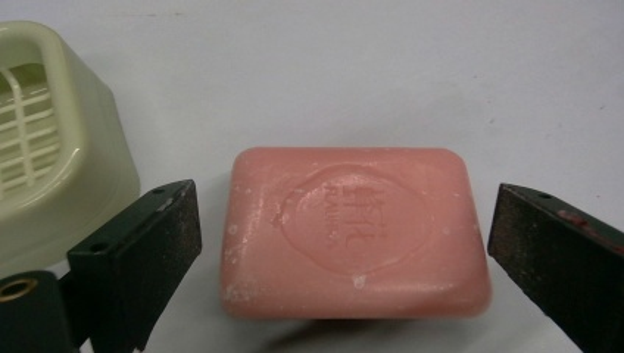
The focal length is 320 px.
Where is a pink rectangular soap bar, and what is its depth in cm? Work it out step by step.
Pixel: (353, 243)
Endpoints: (224, 232), (479, 232)
Size in the image = 479 − 224 = 255 px
Real size ≈ 7.3 cm
Distance from the camera = focal length × real size ÷ size in the image = 320 × 7.3 ÷ 255 = 9.2 cm
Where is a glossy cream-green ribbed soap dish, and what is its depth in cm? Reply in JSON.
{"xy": [68, 172], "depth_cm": 9.3}
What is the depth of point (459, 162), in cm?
10.3
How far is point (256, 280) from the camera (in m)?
0.084
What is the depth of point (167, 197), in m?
0.080
